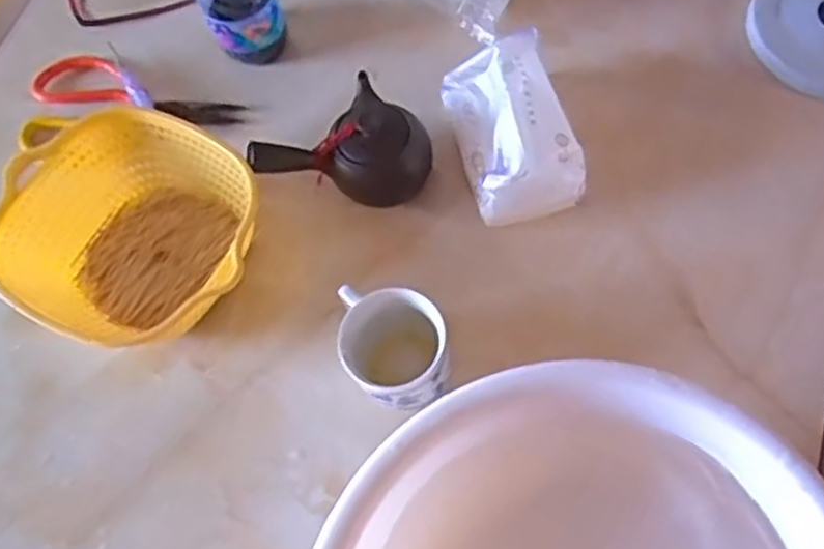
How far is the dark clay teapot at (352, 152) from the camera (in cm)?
62.5
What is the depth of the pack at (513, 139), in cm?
63.5
